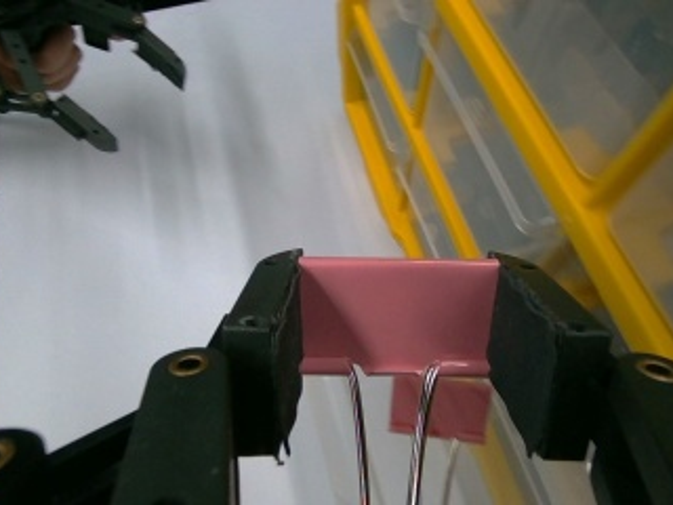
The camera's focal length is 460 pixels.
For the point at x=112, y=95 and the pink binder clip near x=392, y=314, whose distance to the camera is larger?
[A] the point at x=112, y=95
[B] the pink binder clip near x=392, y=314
A

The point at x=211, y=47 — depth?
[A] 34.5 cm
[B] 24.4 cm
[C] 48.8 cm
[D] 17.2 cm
C

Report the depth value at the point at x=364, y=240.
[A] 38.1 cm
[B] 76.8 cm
A

